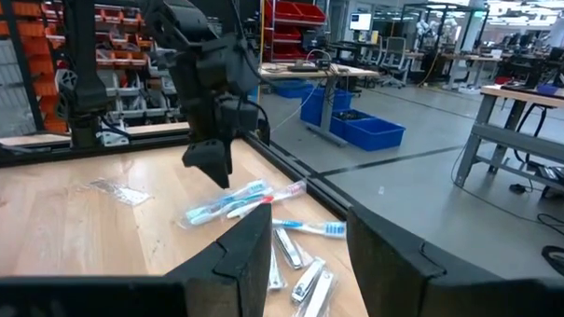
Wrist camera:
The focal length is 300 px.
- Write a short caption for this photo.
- A robot workspace with toothbrushes and small packaged metal items on a wooden table.
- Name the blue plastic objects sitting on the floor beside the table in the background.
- storage bins
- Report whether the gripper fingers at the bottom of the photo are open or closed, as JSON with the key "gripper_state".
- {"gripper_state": "open"}
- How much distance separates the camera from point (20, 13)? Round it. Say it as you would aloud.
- One hundred ninety-five centimetres
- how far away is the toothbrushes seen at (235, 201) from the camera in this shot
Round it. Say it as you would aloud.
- Fifty-two centimetres
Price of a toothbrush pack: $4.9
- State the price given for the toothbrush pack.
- The toothbrush pack costs $4.9.
